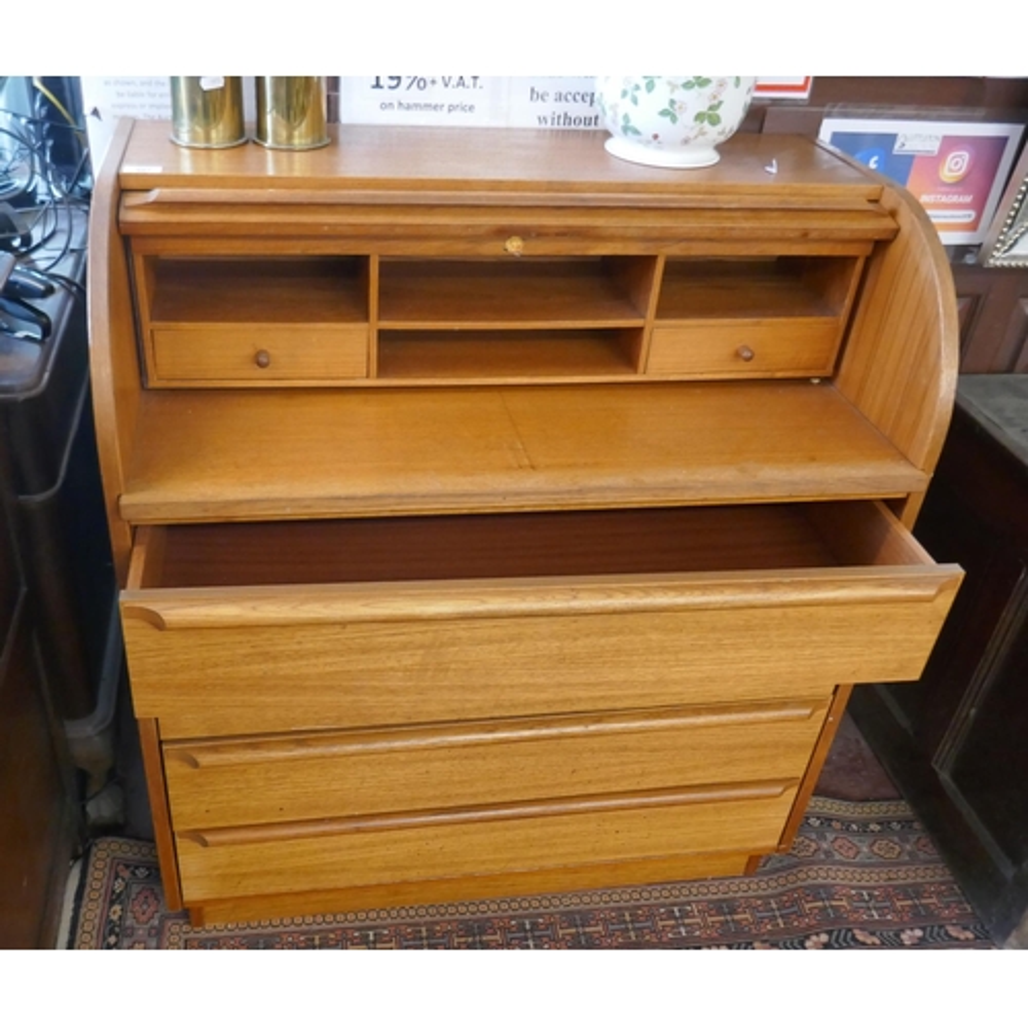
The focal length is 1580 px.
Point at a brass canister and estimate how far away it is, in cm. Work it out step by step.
Pixel: (206, 112)
Edges: (171, 79), (245, 140)
Apparent size = √((245 - 171)² + (140 - 79)²) = 96 px
Real size ≈ 10.5 cm
Distance = focal length × real size / apparent size = 1580 × 10.5 / 96 = 172.8 cm
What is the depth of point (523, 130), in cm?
189.3
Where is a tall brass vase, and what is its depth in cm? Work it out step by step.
Pixel: (292, 112)
Edges: (282, 77), (301, 149)
Apparent size = √((301 - 282)² + (149 - 77)²) = 74 px
Real size ≈ 8.2 cm
Distance = focal length × real size / apparent size = 1580 × 8.2 / 74 = 175.1 cm
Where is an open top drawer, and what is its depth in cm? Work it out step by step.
Pixel: (523, 613)
Edges: (128, 632), (955, 589)
Apparent size = √((955 - 128)² + (632 - 589)²) = 828 px
Real size ≈ 88.5 cm
Distance = focal length × real size / apparent size = 1580 × 88.5 / 828 = 168.9 cm
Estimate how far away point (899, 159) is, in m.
2.005
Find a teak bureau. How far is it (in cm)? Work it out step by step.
Pixel: (504, 504)
Edges: (122, 609), (955, 375)
Apparent size = √((955 - 122)² + (609 - 375)²) = 865 px
Real size ≈ 97.0 cm
Distance = focal length × real size / apparent size = 1580 × 97.0 / 865 = 177.2 cm
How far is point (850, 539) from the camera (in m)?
1.898
